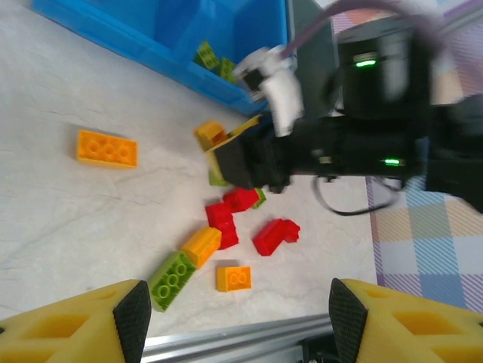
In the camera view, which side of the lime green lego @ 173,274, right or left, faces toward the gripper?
Right.
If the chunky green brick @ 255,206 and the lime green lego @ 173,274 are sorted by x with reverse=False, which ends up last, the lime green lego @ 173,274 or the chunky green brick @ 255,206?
The chunky green brick.
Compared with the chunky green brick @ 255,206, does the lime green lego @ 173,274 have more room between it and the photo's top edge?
Yes.
